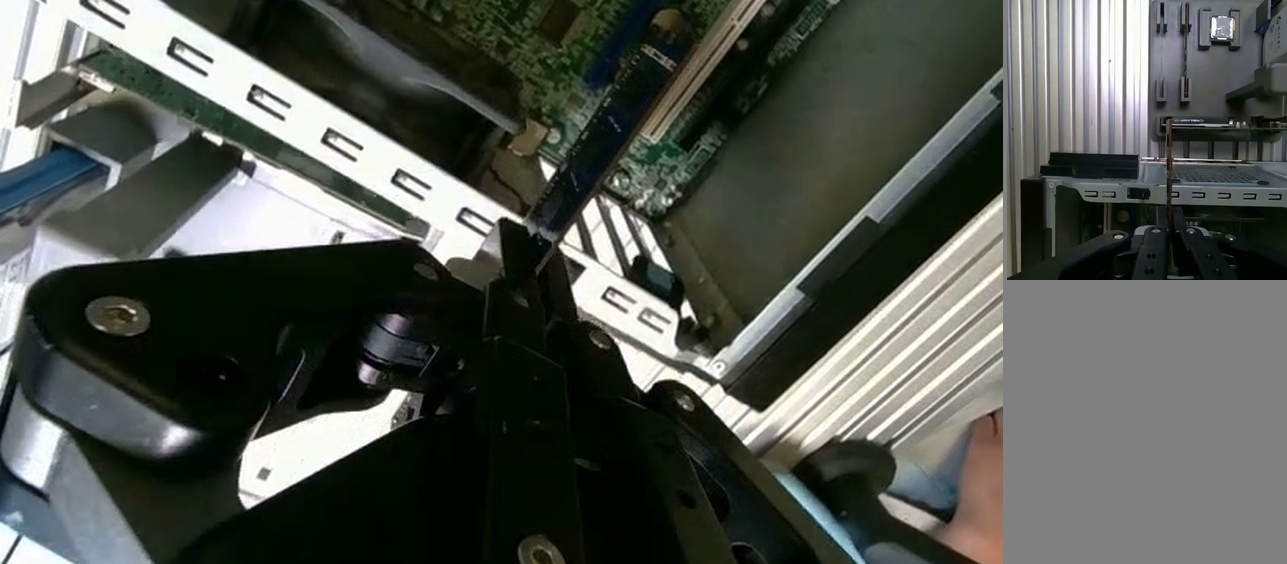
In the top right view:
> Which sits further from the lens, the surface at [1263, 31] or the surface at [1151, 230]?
surface at [1263, 31]
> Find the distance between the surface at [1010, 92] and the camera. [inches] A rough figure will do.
14
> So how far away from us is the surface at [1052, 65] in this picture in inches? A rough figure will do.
14
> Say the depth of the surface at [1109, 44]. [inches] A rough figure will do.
14
